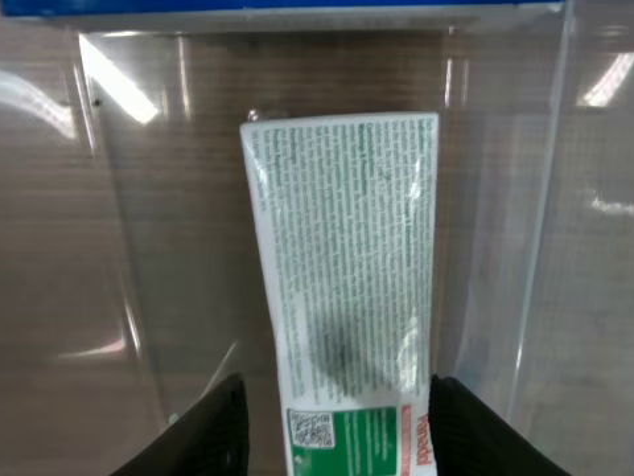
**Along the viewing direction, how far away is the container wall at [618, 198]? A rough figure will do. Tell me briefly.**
14 centimeters or so.

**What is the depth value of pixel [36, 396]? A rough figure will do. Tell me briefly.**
It's roughly 19 centimeters from the lens.

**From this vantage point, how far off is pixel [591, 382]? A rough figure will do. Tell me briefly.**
It's about 16 centimeters away.

